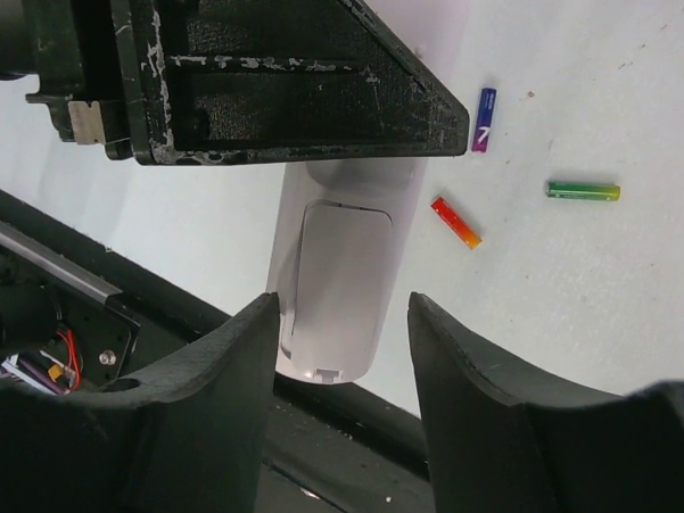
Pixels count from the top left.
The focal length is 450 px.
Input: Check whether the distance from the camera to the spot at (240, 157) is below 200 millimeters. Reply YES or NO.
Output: YES
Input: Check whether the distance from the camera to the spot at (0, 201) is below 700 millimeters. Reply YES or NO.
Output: YES
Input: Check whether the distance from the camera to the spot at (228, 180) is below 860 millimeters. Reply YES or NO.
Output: YES
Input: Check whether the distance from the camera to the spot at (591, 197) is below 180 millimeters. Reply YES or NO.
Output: NO
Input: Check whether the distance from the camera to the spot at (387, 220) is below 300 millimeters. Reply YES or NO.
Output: YES
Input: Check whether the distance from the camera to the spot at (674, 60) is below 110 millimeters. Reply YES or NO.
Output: NO
